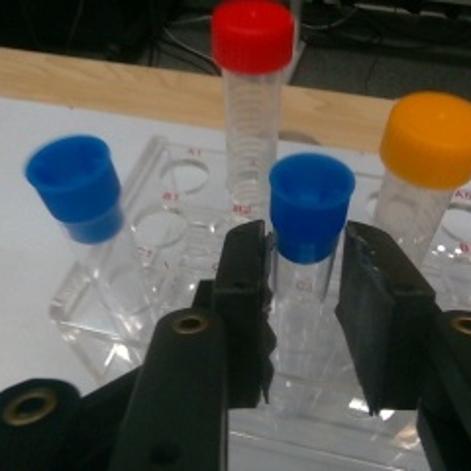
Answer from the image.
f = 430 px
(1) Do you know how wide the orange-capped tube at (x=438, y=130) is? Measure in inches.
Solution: The orange-capped tube at (x=438, y=130): about 0.7 in.
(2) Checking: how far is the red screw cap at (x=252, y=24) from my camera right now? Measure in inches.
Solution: About 4.1 in.
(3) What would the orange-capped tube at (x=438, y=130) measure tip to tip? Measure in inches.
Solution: My estimate is 1.3 in.
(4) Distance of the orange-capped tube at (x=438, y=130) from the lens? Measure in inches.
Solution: The camera is 3.4 in from the orange-capped tube at (x=438, y=130).
